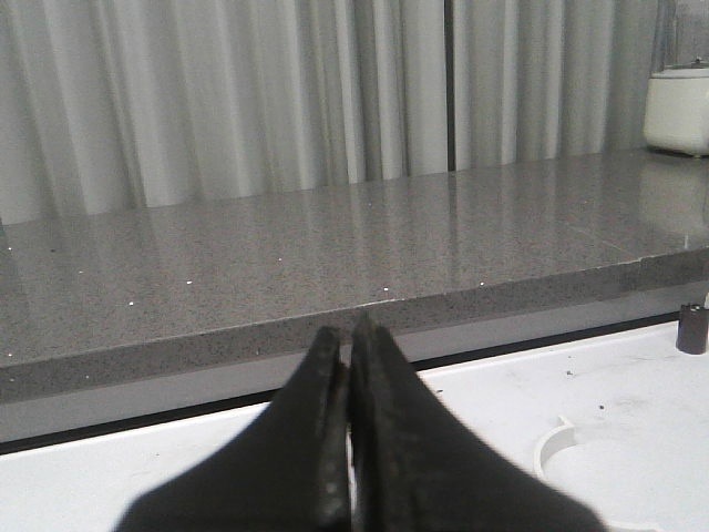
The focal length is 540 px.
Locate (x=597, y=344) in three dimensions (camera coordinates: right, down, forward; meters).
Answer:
(0.294, 0.125, 0.663)

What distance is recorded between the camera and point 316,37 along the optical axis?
3.814ft

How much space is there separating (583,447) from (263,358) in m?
0.33

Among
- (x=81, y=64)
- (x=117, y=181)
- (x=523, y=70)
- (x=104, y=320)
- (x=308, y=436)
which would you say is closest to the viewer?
(x=308, y=436)

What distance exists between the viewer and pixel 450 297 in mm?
615

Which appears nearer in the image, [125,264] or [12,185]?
[125,264]

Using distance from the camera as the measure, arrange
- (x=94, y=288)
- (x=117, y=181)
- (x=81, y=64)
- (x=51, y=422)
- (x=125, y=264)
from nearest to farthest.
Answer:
(x=51, y=422) → (x=94, y=288) → (x=125, y=264) → (x=81, y=64) → (x=117, y=181)

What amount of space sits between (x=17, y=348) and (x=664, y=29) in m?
1.43

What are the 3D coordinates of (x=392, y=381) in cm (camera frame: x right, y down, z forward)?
(0.6, 2.3, 9.0)

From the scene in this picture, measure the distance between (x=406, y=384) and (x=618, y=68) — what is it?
1.45 meters

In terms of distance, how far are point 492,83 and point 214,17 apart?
0.63 metres

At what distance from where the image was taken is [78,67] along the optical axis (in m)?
1.06

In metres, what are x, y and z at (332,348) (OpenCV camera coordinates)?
(-0.004, 0.021, 0.106)

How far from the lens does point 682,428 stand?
508 millimetres

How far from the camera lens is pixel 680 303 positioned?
70.2 cm

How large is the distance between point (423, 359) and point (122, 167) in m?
0.82

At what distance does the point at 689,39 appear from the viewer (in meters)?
1.30

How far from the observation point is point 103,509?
470 mm

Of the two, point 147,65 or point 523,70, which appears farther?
point 523,70

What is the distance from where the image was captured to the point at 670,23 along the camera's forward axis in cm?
128.8

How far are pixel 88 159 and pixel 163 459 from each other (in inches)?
30.38

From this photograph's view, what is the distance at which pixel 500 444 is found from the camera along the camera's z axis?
508 mm
